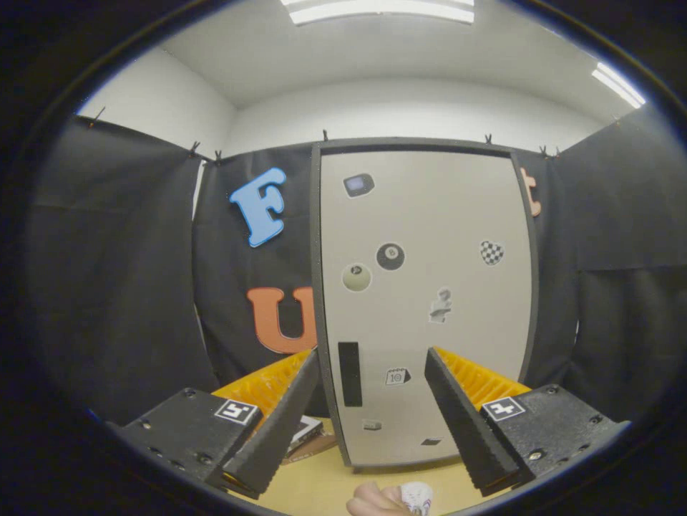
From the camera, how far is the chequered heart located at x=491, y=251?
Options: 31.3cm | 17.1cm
31.3cm
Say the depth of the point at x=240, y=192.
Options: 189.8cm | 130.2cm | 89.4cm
89.4cm
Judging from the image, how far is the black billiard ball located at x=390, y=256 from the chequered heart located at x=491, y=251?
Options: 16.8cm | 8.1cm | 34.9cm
16.8cm
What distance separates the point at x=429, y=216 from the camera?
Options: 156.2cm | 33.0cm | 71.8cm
33.0cm
